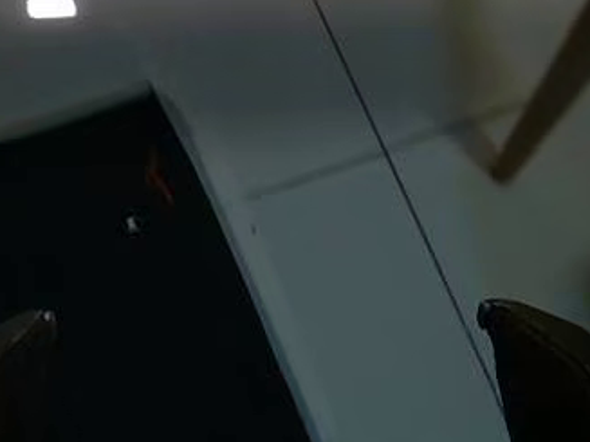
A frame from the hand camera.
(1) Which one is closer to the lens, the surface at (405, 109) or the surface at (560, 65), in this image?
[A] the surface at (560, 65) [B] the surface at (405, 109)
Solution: [A] the surface at (560, 65)
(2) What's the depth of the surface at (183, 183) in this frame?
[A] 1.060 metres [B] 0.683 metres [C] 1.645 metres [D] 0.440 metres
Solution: [B] 0.683 metres
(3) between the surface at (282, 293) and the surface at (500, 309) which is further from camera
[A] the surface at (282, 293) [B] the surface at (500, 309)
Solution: [A] the surface at (282, 293)
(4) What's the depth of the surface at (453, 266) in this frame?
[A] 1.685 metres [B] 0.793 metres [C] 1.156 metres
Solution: [B] 0.793 metres
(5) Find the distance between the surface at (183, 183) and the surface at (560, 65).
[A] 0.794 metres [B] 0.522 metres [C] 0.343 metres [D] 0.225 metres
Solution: [C] 0.343 metres
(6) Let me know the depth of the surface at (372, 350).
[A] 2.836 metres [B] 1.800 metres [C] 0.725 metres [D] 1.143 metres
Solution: [C] 0.725 metres
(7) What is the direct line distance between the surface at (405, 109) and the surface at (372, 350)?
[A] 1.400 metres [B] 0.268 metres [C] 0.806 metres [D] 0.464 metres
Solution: [B] 0.268 metres
